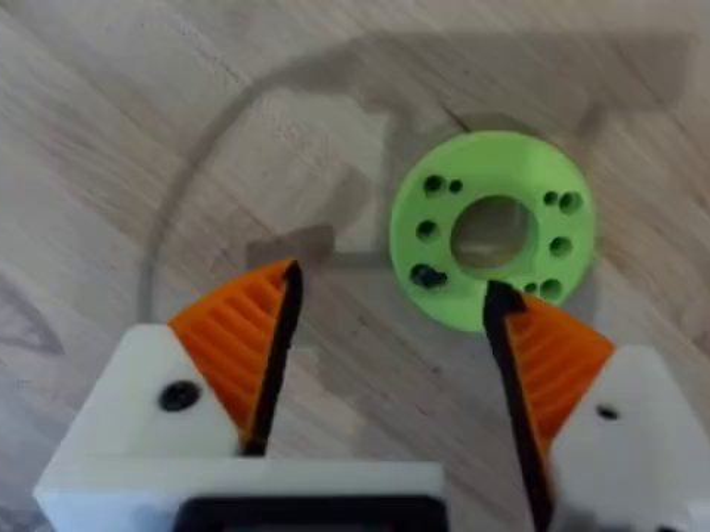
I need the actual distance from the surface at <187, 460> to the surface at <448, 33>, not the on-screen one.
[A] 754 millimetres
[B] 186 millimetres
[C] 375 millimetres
B

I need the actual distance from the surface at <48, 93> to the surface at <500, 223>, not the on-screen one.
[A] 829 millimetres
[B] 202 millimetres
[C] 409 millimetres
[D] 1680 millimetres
B

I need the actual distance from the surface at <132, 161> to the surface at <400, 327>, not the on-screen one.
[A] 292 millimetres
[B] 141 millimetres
B

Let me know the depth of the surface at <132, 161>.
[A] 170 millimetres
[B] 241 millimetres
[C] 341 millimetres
B

